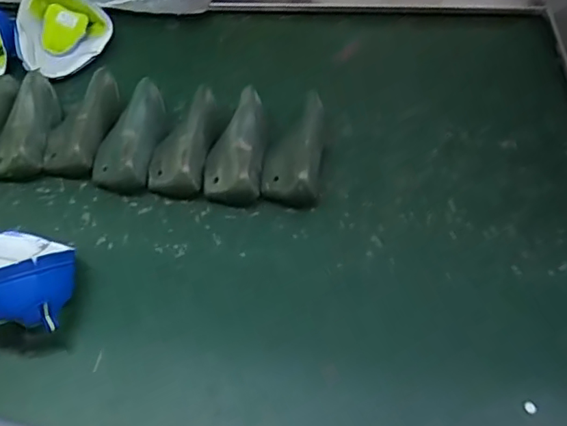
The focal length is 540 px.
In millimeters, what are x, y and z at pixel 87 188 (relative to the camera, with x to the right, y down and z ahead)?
(-279, -36, 762)

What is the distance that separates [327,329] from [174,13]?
703 mm

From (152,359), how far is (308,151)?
33.1 centimetres

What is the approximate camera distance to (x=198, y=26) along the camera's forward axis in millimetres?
1024

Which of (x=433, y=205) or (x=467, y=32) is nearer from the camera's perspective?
(x=433, y=205)

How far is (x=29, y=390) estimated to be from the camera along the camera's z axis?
570mm

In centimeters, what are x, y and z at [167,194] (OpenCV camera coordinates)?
(-16.2, -2.6, 75.1)

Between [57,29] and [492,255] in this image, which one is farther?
[57,29]

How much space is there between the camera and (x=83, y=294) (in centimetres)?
64.4

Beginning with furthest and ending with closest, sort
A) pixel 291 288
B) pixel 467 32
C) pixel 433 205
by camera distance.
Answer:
pixel 467 32 > pixel 433 205 > pixel 291 288

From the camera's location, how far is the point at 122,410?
1.845 ft

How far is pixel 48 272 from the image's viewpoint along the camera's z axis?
58.9cm

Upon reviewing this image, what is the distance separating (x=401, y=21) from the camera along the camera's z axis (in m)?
0.923

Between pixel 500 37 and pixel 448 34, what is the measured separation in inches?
3.77

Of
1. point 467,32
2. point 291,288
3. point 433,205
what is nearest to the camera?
point 291,288

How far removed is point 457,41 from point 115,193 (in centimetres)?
58.5

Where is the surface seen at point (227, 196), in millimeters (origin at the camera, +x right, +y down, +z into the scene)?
(-76, -23, 734)

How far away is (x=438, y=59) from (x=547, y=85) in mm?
184

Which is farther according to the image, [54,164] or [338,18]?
[338,18]

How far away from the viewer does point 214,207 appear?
740 mm

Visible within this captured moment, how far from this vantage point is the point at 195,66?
3.189 ft

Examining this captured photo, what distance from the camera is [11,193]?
76.4 cm

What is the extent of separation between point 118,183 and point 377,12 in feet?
1.717
